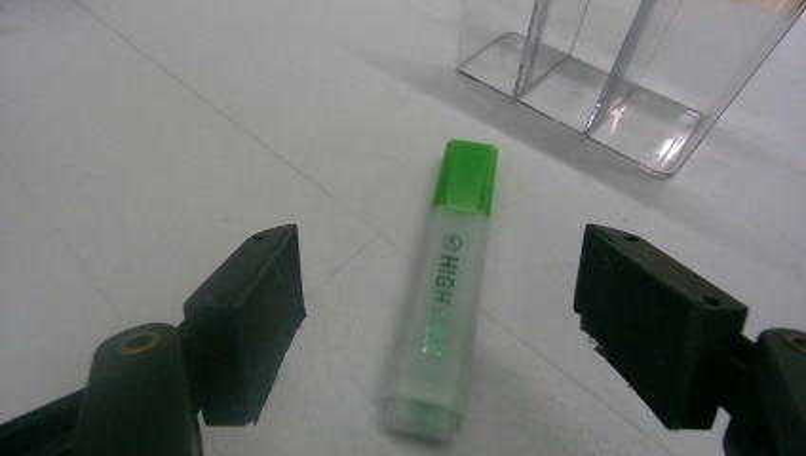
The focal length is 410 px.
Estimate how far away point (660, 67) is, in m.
0.163
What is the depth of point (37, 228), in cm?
17.9
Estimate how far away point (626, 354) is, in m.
0.084
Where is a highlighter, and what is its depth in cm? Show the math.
Pixel: (447, 285)
Edge pixels: (413, 282), (478, 298)
Size in the image = sqrt((478 - 413)^2 + (298 - 282)^2) = 67 px
Physical size ≈ 2.3 cm
Distance from the camera = focal length * physical size / size in the image = 410 * 2.3 / 67 = 14.1 cm
